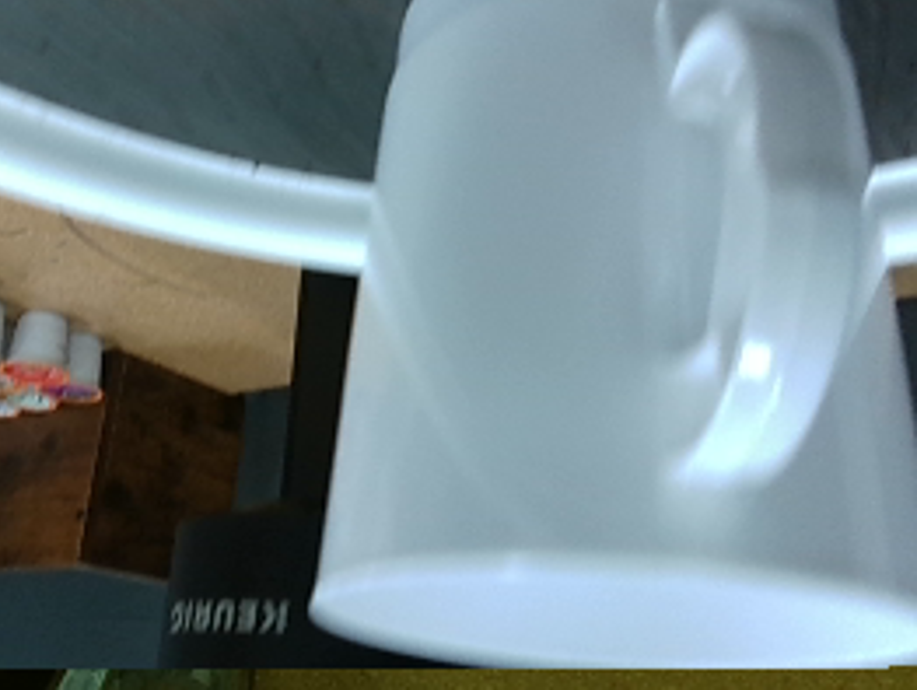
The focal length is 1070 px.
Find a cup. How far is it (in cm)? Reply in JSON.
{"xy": [628, 429], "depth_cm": 10.2}
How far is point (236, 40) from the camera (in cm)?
16.9
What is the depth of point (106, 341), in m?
0.861
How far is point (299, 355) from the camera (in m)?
0.574
